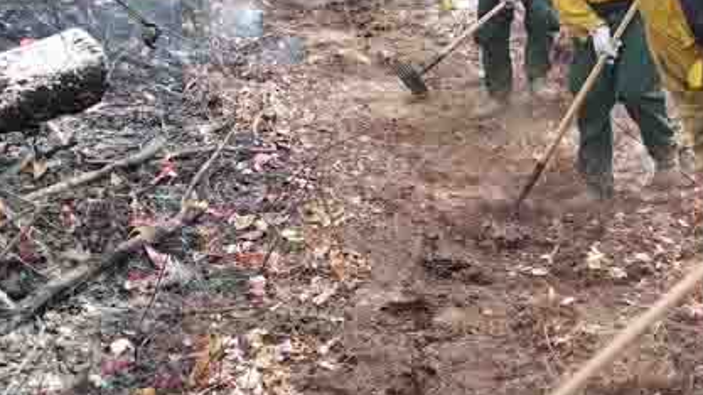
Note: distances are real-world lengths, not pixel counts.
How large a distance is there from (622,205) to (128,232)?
3.20 m

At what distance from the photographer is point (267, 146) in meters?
7.14

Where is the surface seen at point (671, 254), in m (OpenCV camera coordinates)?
(1.91, 0.34, 5.12)

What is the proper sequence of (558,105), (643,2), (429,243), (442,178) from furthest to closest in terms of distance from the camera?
(558,105)
(442,178)
(429,243)
(643,2)

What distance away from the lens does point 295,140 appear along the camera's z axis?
7358mm

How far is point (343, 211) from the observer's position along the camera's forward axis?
6.17m

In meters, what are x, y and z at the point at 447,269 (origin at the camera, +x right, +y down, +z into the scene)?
(0.58, 0.43, 5.37)

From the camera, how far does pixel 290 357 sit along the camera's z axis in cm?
466

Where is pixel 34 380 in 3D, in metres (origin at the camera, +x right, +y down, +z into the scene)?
(-1.50, 0.88, 4.70)

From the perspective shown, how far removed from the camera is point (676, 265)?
16.3 feet

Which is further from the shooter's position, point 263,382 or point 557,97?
point 557,97

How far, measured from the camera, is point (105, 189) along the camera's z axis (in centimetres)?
642

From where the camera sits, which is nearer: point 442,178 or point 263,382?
point 263,382

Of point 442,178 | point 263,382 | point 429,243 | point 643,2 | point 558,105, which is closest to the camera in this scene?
point 643,2

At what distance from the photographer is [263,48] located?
10020 mm

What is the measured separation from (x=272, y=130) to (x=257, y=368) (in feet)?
10.7

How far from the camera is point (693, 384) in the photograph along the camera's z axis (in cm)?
392

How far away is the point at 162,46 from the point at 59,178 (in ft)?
10.4

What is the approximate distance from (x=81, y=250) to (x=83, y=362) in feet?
3.82

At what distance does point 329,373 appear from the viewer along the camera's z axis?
4477mm

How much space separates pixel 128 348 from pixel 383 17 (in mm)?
6951

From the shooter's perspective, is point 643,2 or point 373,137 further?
point 373,137

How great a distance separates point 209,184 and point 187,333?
176 centimetres
